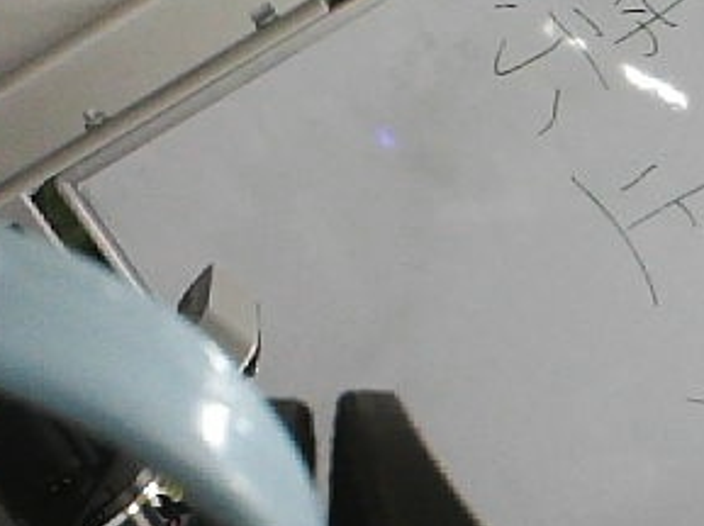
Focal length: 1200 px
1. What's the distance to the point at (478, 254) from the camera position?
~1.25m.
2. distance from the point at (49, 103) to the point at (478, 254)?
~0.59m.
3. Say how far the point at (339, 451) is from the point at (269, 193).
~1.13m.
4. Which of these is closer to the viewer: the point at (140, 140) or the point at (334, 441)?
The point at (334, 441).
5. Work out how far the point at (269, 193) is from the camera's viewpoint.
~1.23m.
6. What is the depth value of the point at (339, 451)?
~0.10m.
